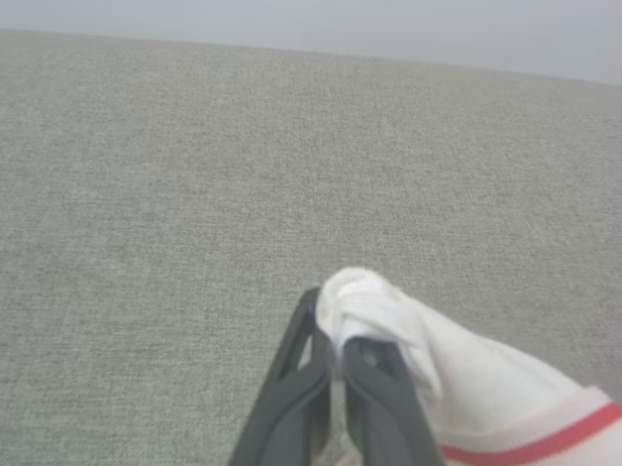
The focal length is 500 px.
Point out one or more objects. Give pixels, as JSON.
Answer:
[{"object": "white sleeve", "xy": [497, 402]}]

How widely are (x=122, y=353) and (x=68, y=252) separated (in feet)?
0.184

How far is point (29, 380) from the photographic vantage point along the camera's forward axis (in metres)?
0.167

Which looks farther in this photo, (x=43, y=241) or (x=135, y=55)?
(x=135, y=55)

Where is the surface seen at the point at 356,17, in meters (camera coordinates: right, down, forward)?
(0.050, -0.231, 0.541)

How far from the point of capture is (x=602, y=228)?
239 millimetres

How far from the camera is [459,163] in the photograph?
271 millimetres

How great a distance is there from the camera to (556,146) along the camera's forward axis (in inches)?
11.61

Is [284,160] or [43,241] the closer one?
[43,241]

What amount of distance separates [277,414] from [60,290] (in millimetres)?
152

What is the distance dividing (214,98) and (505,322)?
214 millimetres

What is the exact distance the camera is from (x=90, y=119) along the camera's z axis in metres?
0.281

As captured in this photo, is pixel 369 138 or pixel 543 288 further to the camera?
pixel 369 138

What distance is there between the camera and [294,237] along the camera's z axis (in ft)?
0.723

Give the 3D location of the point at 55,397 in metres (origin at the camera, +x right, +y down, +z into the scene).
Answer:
(-0.082, 0.053, 0.163)

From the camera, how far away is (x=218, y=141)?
271 millimetres

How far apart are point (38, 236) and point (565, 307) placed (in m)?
0.222

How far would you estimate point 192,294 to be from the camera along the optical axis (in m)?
0.195
